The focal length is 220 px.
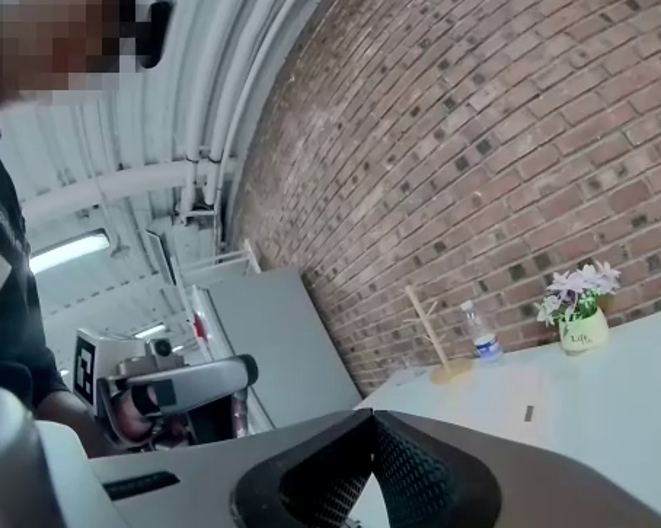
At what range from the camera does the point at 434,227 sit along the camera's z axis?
0.661 meters

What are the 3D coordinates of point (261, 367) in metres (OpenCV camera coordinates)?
(-0.335, 0.465, 0.943)

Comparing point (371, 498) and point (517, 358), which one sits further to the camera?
point (517, 358)

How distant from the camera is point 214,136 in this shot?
1368mm

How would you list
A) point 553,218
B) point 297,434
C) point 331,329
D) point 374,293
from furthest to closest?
point 331,329 → point 374,293 → point 553,218 → point 297,434

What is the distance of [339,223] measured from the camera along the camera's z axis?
1022 mm

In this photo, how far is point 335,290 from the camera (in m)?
1.160

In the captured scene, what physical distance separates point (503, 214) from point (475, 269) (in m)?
0.184

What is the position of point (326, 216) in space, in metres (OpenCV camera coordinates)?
(-0.020, -0.235, 1.085)

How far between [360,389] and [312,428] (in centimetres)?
133.2

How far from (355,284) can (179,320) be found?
408.2cm

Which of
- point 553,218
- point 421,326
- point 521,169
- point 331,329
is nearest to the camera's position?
point 553,218

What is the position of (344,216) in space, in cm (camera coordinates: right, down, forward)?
(5.9, -21.6, 98.7)

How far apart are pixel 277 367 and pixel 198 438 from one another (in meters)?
0.896

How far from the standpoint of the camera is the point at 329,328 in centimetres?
129.4

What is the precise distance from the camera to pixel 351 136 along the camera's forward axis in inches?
33.90

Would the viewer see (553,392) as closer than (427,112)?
Yes

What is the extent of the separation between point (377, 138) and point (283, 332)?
95.8 centimetres

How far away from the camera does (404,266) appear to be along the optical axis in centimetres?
78.8

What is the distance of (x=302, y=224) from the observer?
4.172 ft

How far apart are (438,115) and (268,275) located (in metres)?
1.037

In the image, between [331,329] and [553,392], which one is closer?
[553,392]

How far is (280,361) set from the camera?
0.999 meters
